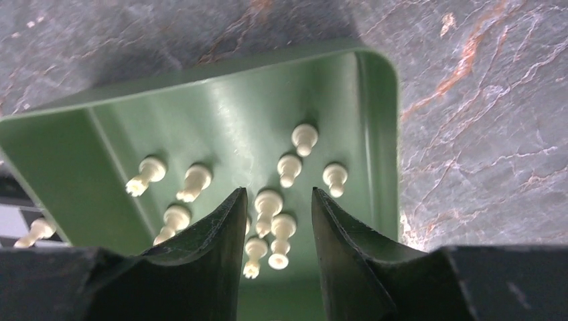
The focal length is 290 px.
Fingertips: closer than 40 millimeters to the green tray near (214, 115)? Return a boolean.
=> false
